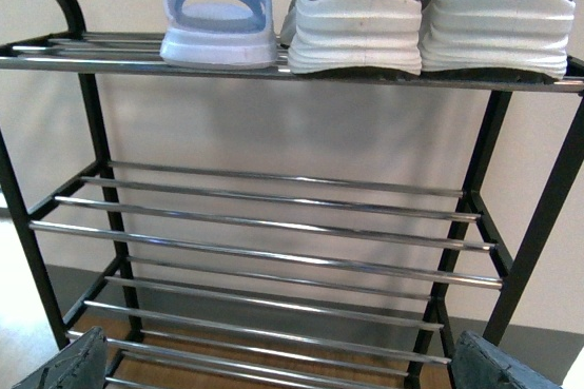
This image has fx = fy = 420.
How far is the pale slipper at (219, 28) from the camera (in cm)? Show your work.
Actual span ≈ 8.2 cm
Edge pixels: (167, 28), (273, 28)
Span in the image = 273 - 167 = 106 px
Distance = focal length · actual span / span in the image = 420 · 8.2 / 106 = 32.5 cm
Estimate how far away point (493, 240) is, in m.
0.428
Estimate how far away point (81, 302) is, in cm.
63.4
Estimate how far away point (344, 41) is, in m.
0.270
